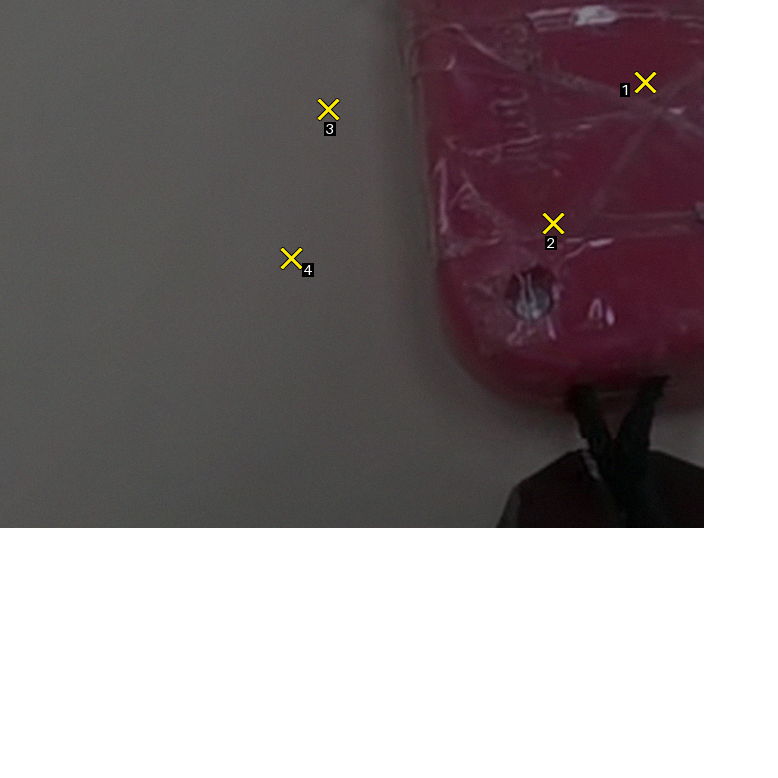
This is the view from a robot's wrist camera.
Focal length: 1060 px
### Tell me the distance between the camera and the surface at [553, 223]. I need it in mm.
95 millimetres

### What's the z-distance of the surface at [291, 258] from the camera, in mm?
119 millimetres

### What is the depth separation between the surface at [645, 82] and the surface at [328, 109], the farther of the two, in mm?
30 millimetres

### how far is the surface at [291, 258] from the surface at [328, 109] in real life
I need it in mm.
21 millimetres

